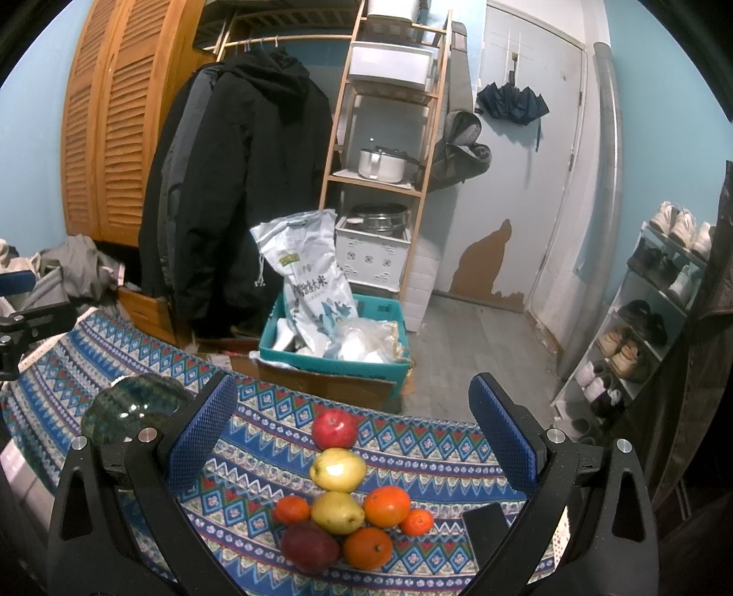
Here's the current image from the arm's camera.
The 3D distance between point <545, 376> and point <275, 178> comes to 147.6 cm.
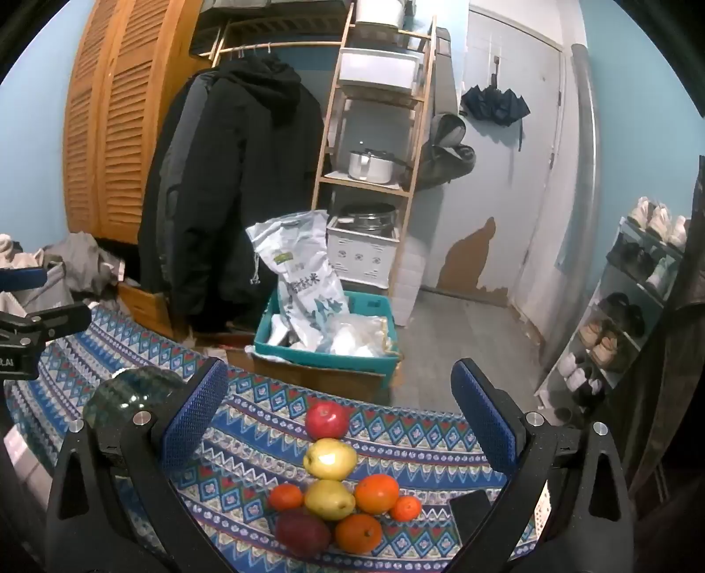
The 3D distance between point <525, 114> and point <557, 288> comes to 102.2 cm.
